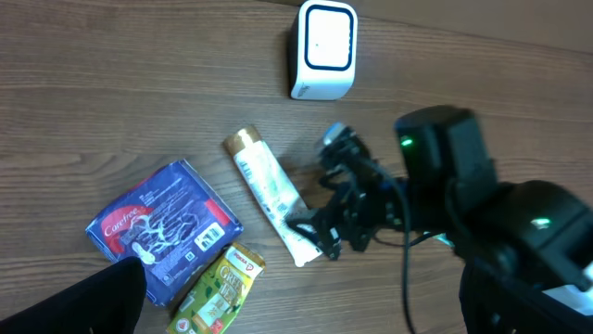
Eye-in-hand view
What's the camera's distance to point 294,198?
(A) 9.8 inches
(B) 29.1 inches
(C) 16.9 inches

C

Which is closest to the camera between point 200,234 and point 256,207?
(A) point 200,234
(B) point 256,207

A

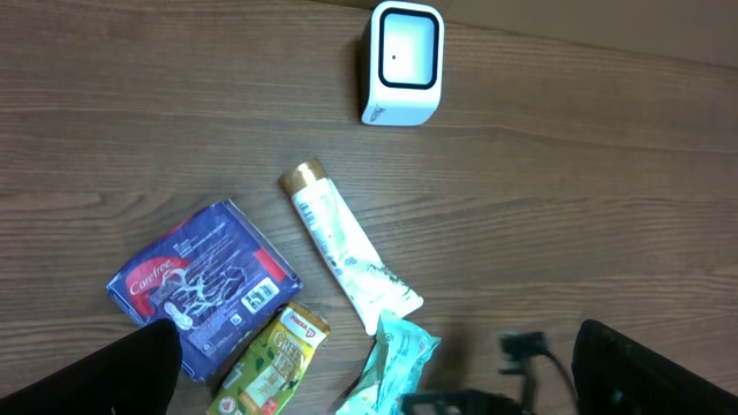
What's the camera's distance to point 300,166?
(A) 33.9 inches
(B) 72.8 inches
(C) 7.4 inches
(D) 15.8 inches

D

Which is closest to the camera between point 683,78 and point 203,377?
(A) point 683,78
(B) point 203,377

B

